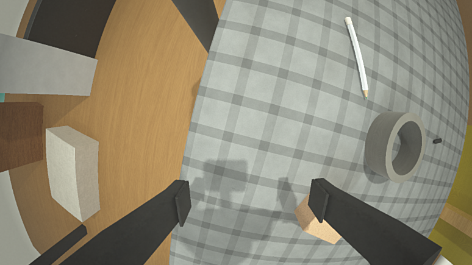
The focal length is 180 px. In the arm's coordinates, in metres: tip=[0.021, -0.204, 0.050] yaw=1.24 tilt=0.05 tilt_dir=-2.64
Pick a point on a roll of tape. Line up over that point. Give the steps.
Roll of tape: pixel (384, 142)
Going straight down, the gripper lands at: (248, 160)
Gap right in the image ≈ 0.171 m
Gap up in the image ≈ 0.027 m
Image right, in the arm's axes = (cos(yaw), sin(yaw)) = (cos(1.24), sin(1.24)) = (0.325, 0.946)
Image up, in the arm's axes = (-sin(yaw), cos(yaw)) = (-0.946, 0.325)
Move = gap right · image right + gap up · image up = 0.171 · (0.325, 0.946) + 0.027 · (-0.946, 0.325) = (0.030, 0.171) m
Goal = tip + move = (0.021, -0.204) + (0.030, 0.171) = (0.051, -0.033) m
Length of the move = √(0.030² + 0.171²) = 0.174 m
Lined up already (within 0.02 m)? 0.174 ≥ 0.02, so no
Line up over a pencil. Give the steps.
Pencil: pixel (357, 56)
Going straight down, the gripper lands at: (248, 160)
Gap right in the image ≈ 0.151 m
Gap up in the image ≈ 0.140 m
Image right, in the arm's axes = (cos(yaw), sin(yaw)) = (cos(1.24), sin(1.24)) = (0.325, 0.946)
Image up, in the arm's axes = (-sin(yaw), cos(yaw)) = (-0.946, 0.325)
Move = gap right · image right + gap up · image up = 0.151 · (0.325, 0.946) + 0.140 · (-0.946, 0.325) = (-0.083, 0.188) m
Goal = tip + move = (0.021, -0.204) + (-0.083, 0.188) = (-0.062, -0.016) m
Length of the move = √((-0.083)² + 0.188²) = 0.206 m
Lined up already (within 0.02 m)? 0.206 ≥ 0.02, so no
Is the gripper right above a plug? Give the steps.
Plug: pixel (437, 141)
Going straight down, the gripper lands at: (248, 160)
Gap right in the image ≈ 0.387 m
Gap up in the image ≈ 0.013 m
Image right, in the arm's axes = (cos(yaw), sin(yaw)) = (cos(1.24), sin(1.24)) = (0.325, 0.946)
Image up, in the arm's axes = (-sin(yaw), cos(yaw)) = (-0.946, 0.325)
Move = gap right · image right + gap up · image up = 0.387 · (0.325, 0.946) + 0.013 · (-0.946, 0.325) = (0.113, 0.370) m
Goal = tip + move = (0.021, -0.204) + (0.113, 0.370) = (0.134, 0.166) m
Length of the move = √(0.113² + 0.370²) = 0.387 m
Lined up (within 0.02 m)? 0.387 ≥ 0.02, so no
